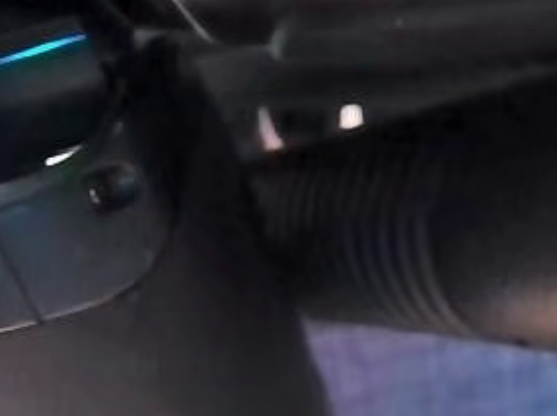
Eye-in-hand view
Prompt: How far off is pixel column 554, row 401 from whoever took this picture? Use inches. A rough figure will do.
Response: It's about 11 in away.

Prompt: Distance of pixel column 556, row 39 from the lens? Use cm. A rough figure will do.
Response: Around 5 cm.

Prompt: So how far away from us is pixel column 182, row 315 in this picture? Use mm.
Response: Looks like 61 mm.

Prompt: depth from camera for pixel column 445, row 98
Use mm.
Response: Roughly 68 mm.

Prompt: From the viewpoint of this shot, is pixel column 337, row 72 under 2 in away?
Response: nope

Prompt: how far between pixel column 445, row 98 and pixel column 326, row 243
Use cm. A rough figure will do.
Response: Just about 2 cm.

